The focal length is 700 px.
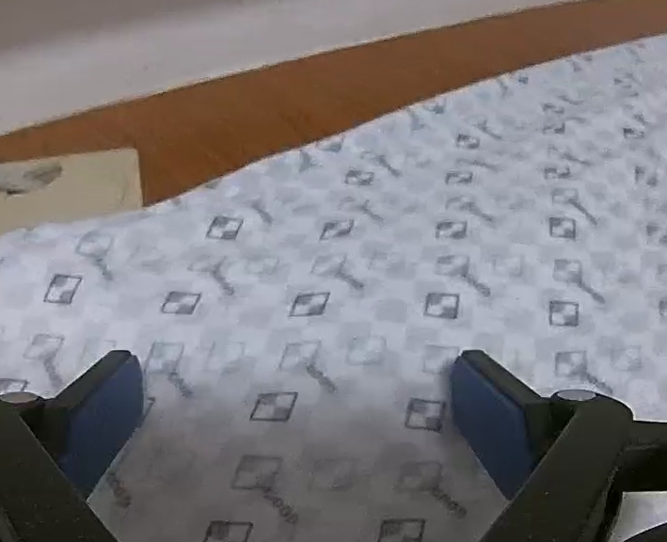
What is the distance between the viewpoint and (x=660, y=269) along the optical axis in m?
0.214

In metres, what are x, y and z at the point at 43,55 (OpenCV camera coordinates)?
(-0.124, -0.090, 0.274)

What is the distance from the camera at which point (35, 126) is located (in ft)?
0.943

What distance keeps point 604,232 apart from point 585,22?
256 mm

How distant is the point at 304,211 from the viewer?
232 millimetres

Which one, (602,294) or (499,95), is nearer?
(602,294)

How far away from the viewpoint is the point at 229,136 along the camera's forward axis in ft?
0.944

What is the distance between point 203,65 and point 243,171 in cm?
10.0

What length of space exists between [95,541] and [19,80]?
10.16 inches

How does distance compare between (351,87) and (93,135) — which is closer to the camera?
(93,135)

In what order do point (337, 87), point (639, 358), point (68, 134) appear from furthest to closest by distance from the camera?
point (337, 87) > point (68, 134) > point (639, 358)

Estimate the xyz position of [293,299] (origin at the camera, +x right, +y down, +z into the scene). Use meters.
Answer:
(-0.011, 0.008, 0.196)

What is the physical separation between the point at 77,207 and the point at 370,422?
0.142 m

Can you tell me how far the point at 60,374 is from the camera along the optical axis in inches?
6.72

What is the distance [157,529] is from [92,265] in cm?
9.5

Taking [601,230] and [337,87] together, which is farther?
[337,87]

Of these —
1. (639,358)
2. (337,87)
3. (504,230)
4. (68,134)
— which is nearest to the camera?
(639,358)

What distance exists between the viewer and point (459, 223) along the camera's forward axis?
0.749 feet

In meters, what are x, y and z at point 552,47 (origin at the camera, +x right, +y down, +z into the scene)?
(0.129, -0.127, 0.383)

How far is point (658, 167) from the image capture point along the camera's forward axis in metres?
0.262

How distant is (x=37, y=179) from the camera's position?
255mm

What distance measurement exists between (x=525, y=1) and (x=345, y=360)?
1.123 ft

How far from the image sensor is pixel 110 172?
262 mm
